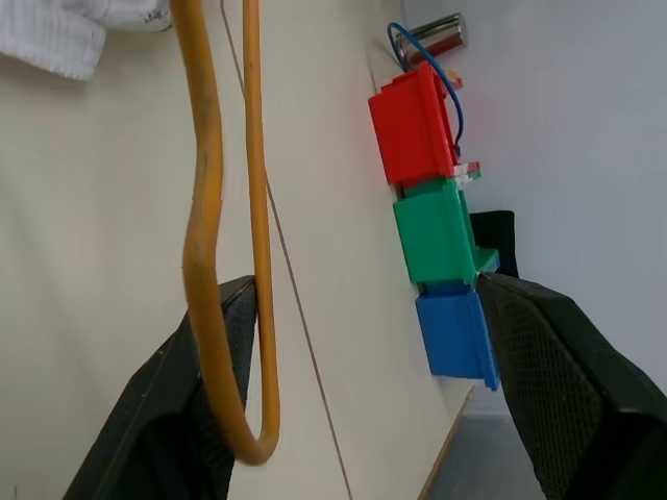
the surface at [304, 331] minus the surface at [68, 307] depth (mm):
140
closer: the surface at [501, 378] or the surface at [144, 381]:
surface at [144, 381]
depth diff the surface at [318, 327] - the surface at [83, 373] (mm):
154
the surface at [17, 305] depth (mm):
160
distance the surface at [304, 331] to the surface at [144, 381] (mm):
253
distance between the surface at [501, 378] and the surface at [68, 307] (mm):
173
spatial distance the surface at [318, 327] to the surface at [83, 373] (mm):
183
